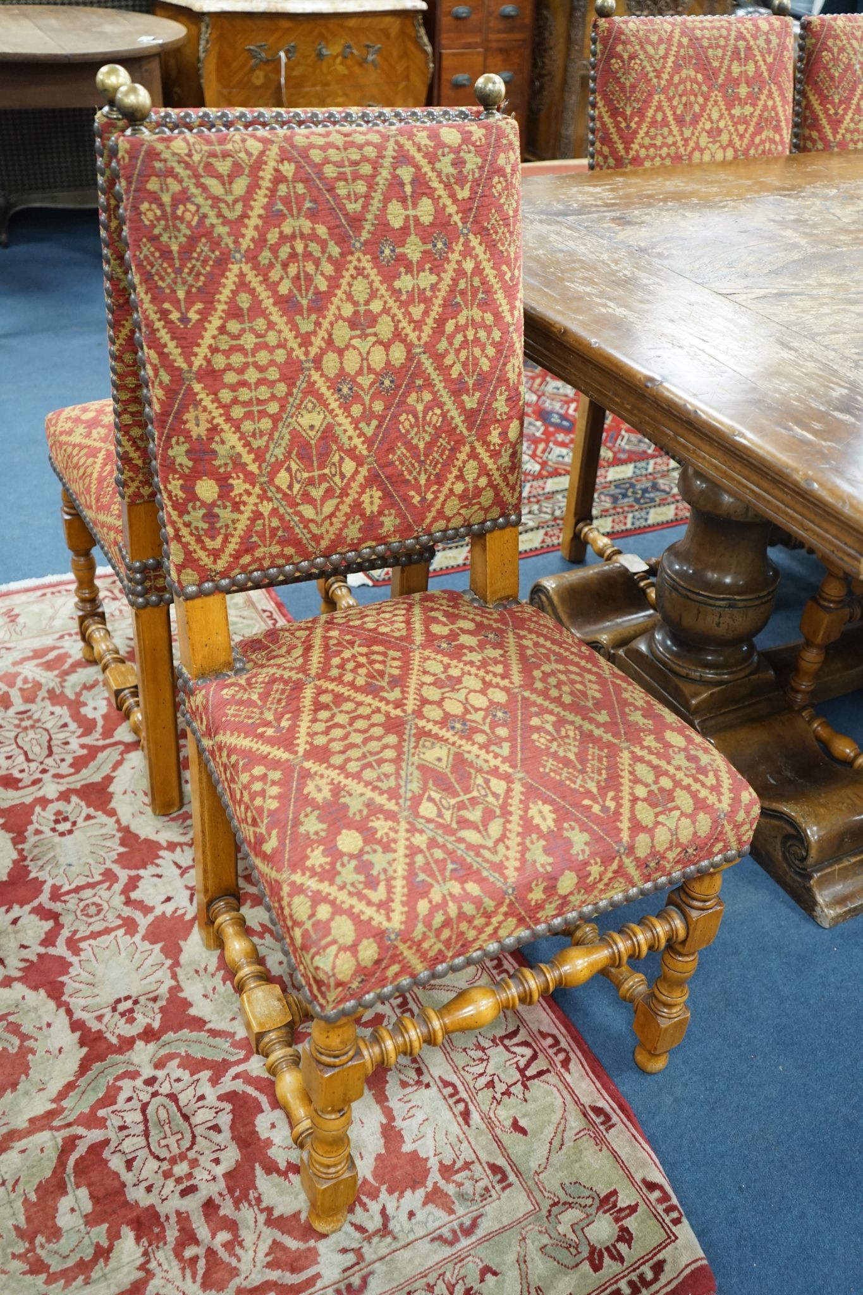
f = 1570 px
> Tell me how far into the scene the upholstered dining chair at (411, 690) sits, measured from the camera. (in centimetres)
156.0
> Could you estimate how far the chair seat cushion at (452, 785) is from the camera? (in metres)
1.458
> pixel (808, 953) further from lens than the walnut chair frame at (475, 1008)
Yes
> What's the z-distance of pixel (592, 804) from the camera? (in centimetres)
146.7
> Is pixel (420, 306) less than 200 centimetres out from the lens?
Yes
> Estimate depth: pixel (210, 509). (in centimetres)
153.4
